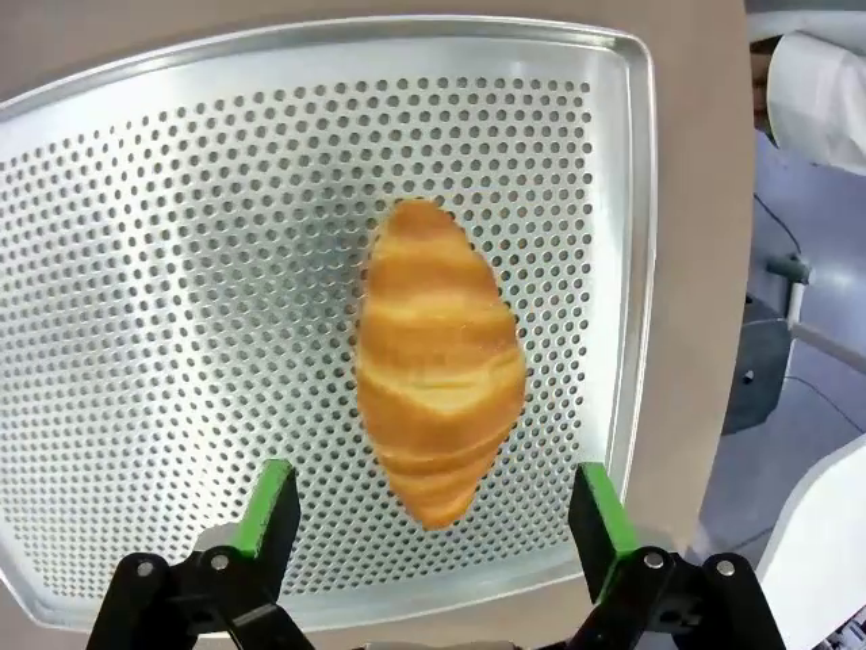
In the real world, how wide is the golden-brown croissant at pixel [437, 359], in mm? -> 65mm.
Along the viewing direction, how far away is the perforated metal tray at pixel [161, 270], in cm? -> 18.2cm.
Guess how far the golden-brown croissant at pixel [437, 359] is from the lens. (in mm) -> 169mm.
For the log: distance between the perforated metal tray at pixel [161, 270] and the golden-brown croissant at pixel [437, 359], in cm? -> 12.1cm.
